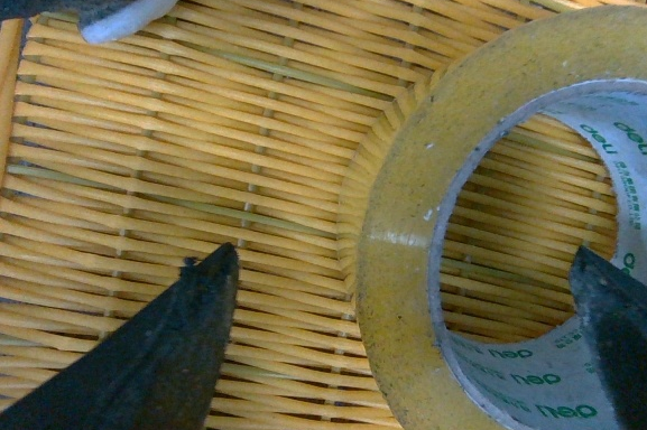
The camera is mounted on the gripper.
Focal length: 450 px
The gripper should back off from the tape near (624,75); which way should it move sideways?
left

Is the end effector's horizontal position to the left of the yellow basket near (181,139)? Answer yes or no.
no

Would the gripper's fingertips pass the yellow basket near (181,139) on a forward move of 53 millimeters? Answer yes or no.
yes

